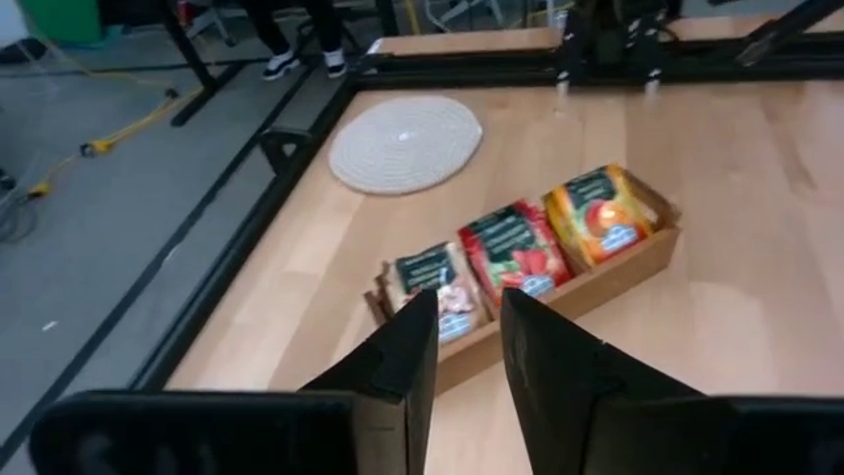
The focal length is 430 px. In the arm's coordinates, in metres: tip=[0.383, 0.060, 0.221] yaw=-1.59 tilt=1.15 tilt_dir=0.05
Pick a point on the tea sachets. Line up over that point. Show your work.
Tea sachets: pixel (521, 244)
Spot straight below the gripper: below the picture
Error right in the picture ≈ 0.041 m
Error up in the picture ≈ 0.173 m
Picture right, in the arm's axes = (cos(yaw), sin(yaw)) = (cos(-1.59), sin(-1.59)) = (-0.019, -1.000)
Picture up, in the arm's axes = (-sin(yaw), cos(yaw)) = (1.000, -0.019)
Move = error right × picture right + error up × picture up = 0.041 × (-0.019, -1.000) + 0.173 × (1.000, -0.019) = (0.172, -0.044) m
Goal = tip + move = (0.383, 0.060) + (0.172, -0.044) = (0.555, 0.016) m
Length of the move = √(0.172² + (-0.044)²) = 0.178 m
Lined up to begin with (within 0.02 m)? 0.178 ≥ 0.02, so no
